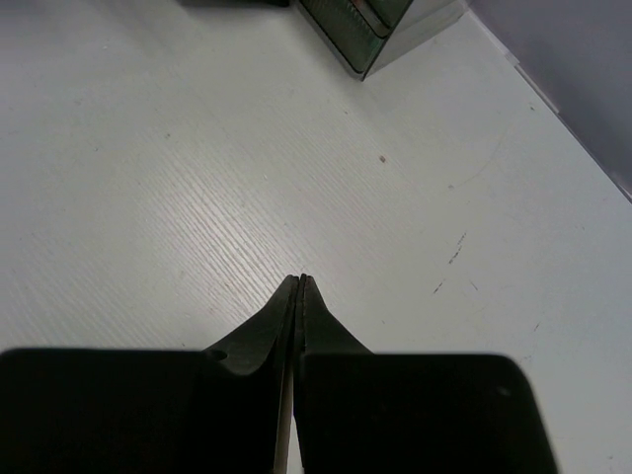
Give the 3D distance separating the surface at (472, 413) and the surface at (492, 299). (in mm) Number only. Answer: 362
Can you tell how much farther the camera is from the surface at (492, 299) than from the surface at (472, 413)? (in mm) Number only. Answer: 326
distance camera the surface at (513, 292)
(in mm) Number only. Answer: 366
